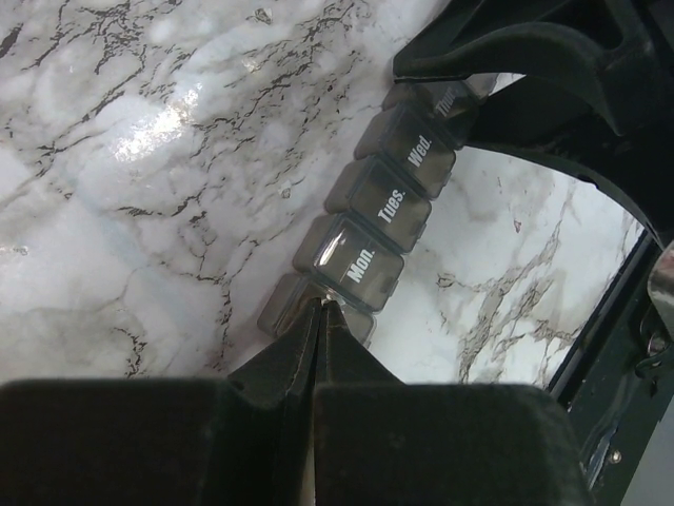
| z offset pixel (372, 236) from pixel (216, 412) | 0.125m |
| direct distance pixel (554, 370)–pixel (372, 236) | 0.199m |
| pixel (415, 32) depth estimate | 0.204m |
| front-most of pixel (218, 90), pixel (451, 287) | pixel (218, 90) |
| measured depth of pixel (554, 370) | 0.283m |
| pixel (125, 58) depth | 0.138m |
